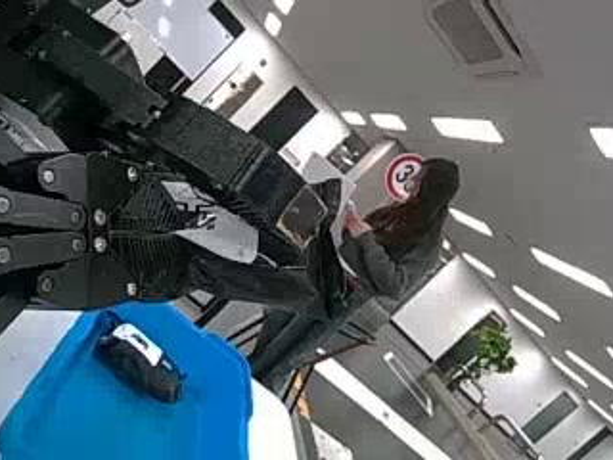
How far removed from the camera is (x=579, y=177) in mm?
3295

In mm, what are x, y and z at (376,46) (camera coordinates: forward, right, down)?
(4388, 745, -1947)

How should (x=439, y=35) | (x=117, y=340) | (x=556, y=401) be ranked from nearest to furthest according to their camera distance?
(x=117, y=340) < (x=439, y=35) < (x=556, y=401)

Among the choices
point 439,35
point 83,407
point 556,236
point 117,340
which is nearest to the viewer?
point 83,407

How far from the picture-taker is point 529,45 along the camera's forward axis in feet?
8.63

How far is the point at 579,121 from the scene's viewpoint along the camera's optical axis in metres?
2.81

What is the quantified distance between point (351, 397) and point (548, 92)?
2973mm

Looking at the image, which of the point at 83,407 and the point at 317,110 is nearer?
the point at 83,407

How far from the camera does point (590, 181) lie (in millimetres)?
3204

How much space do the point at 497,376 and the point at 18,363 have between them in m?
7.91

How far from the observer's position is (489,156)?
427.1cm

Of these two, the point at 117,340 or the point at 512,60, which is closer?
the point at 117,340

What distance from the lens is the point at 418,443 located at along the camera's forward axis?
429.3 centimetres

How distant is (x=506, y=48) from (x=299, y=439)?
9.482ft

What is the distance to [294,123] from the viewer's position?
25.072 ft

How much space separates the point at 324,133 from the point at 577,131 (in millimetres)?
5120

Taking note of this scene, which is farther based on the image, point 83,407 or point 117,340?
point 117,340

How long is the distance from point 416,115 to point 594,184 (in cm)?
227.1

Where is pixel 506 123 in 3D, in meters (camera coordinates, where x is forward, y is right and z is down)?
(3.544, 1.729, -0.919)

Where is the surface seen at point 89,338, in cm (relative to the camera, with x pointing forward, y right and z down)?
(49.9, -26.0, 13.0)

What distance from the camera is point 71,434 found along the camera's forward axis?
395 mm

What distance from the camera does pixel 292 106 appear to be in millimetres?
7644

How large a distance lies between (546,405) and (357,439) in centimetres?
529.3
